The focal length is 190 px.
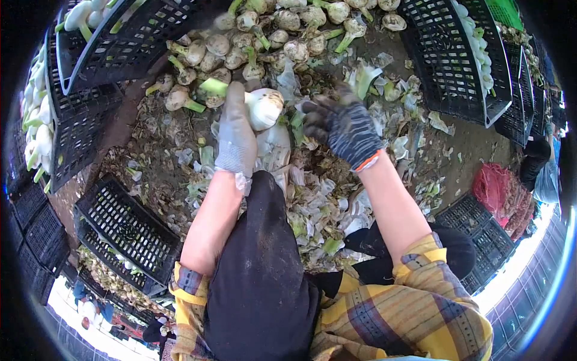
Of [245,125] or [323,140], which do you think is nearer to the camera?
[245,125]

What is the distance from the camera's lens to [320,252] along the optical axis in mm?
514

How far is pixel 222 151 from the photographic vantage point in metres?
0.236

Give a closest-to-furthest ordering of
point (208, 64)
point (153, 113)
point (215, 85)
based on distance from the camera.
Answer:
point (215, 85), point (208, 64), point (153, 113)

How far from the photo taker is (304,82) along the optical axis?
0.401 m

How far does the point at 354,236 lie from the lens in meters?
0.501

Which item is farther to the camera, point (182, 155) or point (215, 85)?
point (182, 155)

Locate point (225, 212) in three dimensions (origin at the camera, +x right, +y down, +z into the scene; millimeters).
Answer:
(-87, 45, 235)

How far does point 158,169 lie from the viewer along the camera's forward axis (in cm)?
49.7

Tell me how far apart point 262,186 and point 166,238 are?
0.560 m

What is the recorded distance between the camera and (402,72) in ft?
1.313

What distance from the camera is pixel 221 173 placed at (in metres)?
0.235

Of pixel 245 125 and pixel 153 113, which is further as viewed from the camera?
pixel 153 113

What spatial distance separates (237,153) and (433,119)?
587 mm

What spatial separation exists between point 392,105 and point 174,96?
1.897 feet

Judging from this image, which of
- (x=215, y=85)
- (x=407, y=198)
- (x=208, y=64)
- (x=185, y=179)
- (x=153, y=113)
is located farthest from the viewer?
(x=185, y=179)

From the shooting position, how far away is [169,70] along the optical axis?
34.7 cm

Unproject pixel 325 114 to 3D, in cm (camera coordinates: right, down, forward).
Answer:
(6.1, -11.2, 30.9)

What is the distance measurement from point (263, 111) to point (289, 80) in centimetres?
17.5

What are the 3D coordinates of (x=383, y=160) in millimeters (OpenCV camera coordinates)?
(140, -28, 254)

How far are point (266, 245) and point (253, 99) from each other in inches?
7.79

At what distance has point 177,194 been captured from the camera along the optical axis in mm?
541

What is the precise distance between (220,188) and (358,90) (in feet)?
1.196
